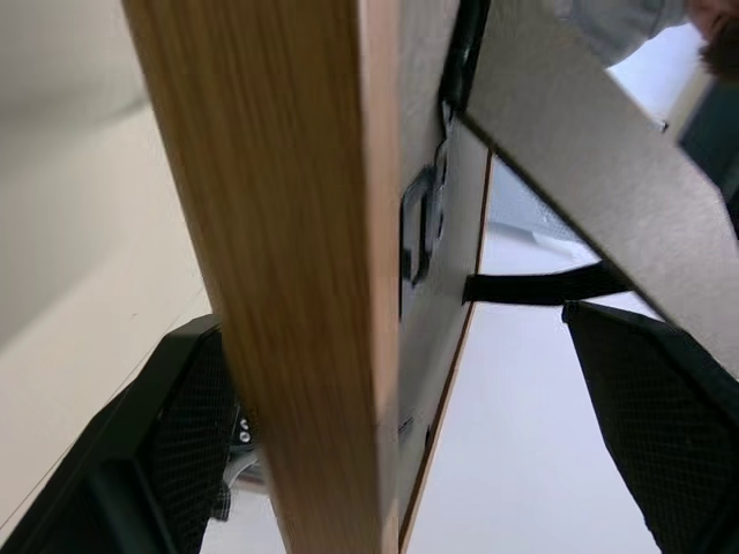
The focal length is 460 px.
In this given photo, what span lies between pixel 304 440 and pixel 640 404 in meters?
0.057

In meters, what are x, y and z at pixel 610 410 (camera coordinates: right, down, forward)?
(0.047, 0.025, 0.086)

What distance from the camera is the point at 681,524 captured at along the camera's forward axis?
0.214 ft

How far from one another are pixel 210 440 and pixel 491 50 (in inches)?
3.41

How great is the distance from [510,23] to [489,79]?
1.2cm

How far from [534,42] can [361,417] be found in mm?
78

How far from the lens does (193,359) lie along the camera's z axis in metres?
0.071

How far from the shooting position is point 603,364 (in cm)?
8.8

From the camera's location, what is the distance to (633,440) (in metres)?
0.078

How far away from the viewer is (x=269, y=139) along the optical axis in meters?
0.047

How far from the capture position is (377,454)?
69 mm

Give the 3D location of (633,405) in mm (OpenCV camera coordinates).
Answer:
(47, 23, 78)

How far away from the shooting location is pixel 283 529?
8.7 centimetres

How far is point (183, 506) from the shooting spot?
67mm

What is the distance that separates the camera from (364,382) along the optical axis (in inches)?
2.40

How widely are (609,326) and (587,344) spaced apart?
0.010m

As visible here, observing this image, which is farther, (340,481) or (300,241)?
(340,481)

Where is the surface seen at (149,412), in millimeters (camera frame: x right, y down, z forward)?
(-30, 19, 63)

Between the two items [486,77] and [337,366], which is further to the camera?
[486,77]

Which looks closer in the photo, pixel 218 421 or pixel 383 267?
pixel 383 267
